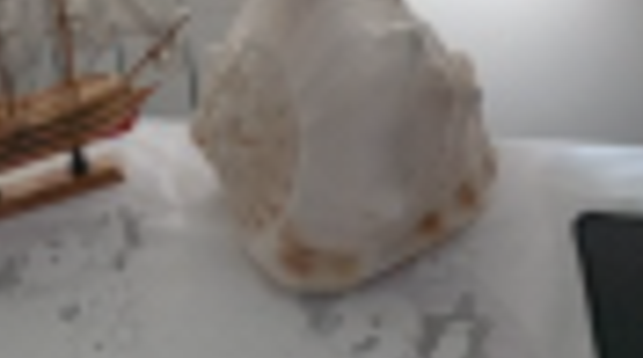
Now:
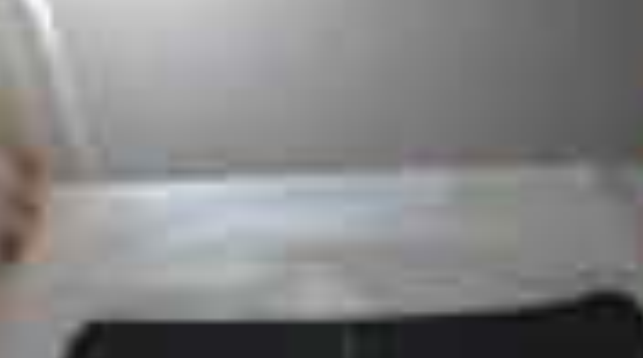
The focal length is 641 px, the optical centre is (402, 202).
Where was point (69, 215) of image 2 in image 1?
[519, 154]
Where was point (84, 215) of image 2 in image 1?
[532, 155]
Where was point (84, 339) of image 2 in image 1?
[582, 224]
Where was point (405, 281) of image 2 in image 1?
out of view
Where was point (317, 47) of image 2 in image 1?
[605, 79]
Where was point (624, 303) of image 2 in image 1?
out of view
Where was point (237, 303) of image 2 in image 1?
out of view
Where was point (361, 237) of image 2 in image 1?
out of view
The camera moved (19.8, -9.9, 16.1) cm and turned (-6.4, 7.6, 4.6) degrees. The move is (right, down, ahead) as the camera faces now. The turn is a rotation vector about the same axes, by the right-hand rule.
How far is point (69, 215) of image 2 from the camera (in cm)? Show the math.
Same point in image 1: (519, 154)
Lens distortion: too large to triangulate
Estimated depth ~ 30.6 cm
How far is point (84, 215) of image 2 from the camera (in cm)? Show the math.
Same point in image 1: (532, 155)
Lens distortion: too large to triangulate
Estimated depth ~ 30.6 cm
